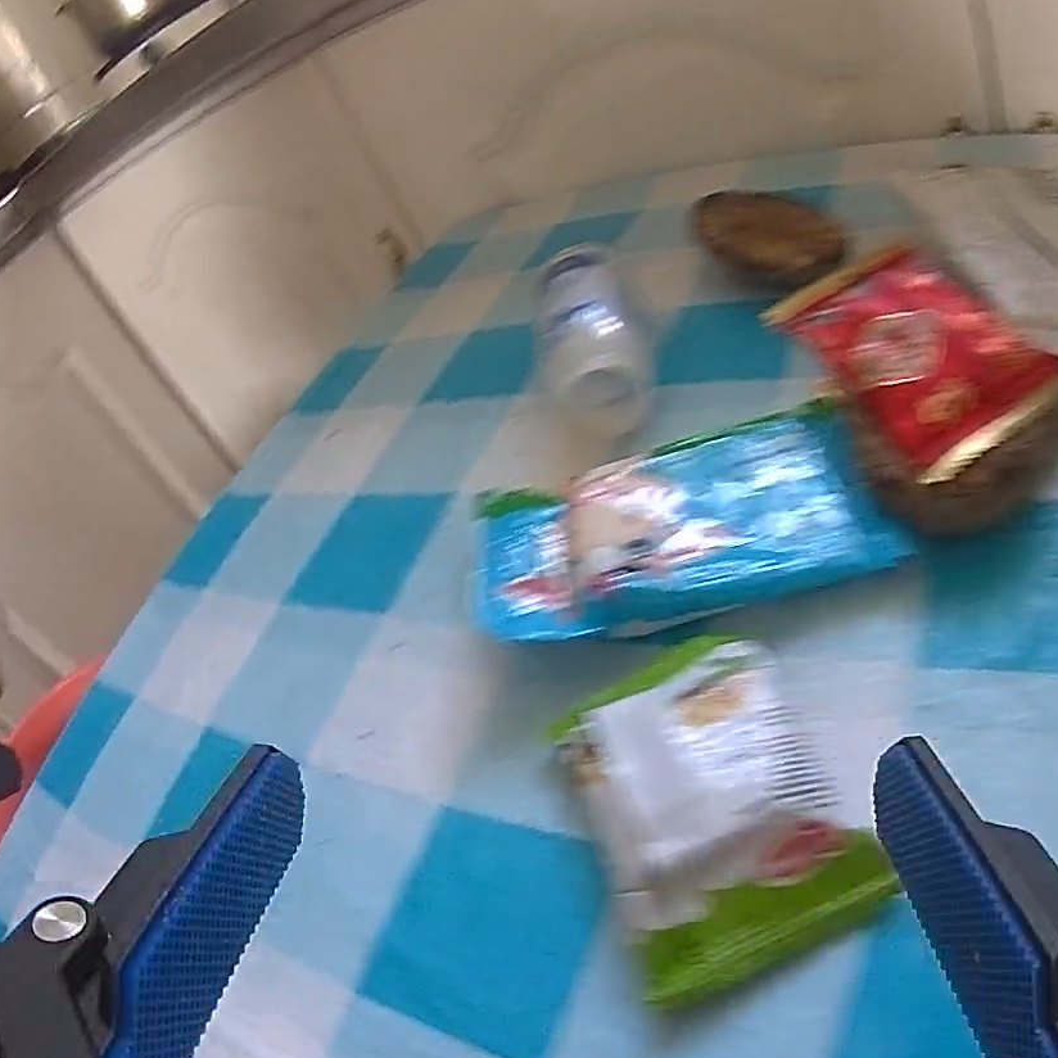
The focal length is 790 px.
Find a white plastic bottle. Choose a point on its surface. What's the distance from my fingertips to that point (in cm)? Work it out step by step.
Where the fingertips would meet: pixel (602, 758), depth: about 12.9 cm
White plastic bottle: pixel (593, 340), depth: about 25.7 cm
Forward = object depth - fingertip depth = 25.7 - 12.9 = 12.8 cm
Right of the fingertips: about -0.2 cm
Down from the fingertips: about -10.3 cm
Total distance = sqrt(forward^2 + right^2 + down^2) = sqrt(12.8^2 + (-0.2)^2 + (-10.3)^2) = 16.4 cm
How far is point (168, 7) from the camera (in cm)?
64.5
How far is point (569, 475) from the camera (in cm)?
27.3
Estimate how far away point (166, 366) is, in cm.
76.8
